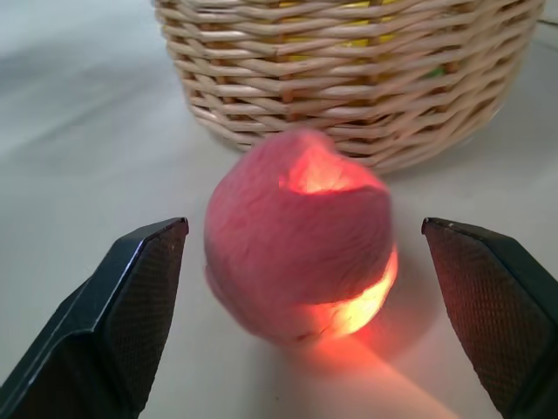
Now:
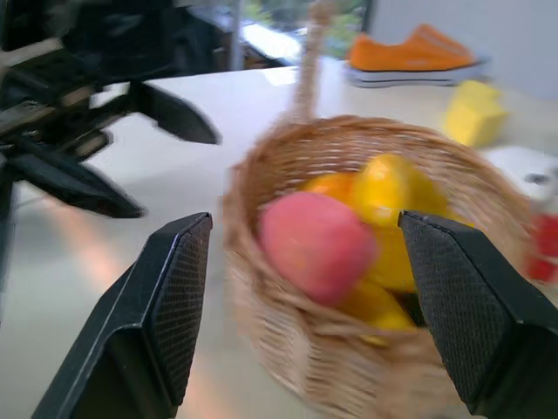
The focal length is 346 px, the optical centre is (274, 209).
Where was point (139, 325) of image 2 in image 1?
on the gripper
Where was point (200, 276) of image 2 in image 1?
on the gripper
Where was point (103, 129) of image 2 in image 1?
out of view
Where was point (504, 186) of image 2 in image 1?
out of view
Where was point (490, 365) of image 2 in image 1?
on the gripper
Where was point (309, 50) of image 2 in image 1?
out of view
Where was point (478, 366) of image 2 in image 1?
on the gripper
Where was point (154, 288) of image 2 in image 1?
on the gripper
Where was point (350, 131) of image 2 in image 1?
out of view
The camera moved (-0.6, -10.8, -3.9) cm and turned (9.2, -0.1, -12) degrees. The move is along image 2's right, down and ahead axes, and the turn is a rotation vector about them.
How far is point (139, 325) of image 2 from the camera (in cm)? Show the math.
Match in image 1: it moves with the camera, so can't triangulate
Depth ≈ 5.7 cm
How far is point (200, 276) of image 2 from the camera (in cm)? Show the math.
Match in image 1: it moves with the camera, so can't triangulate
Depth ≈ 8.8 cm
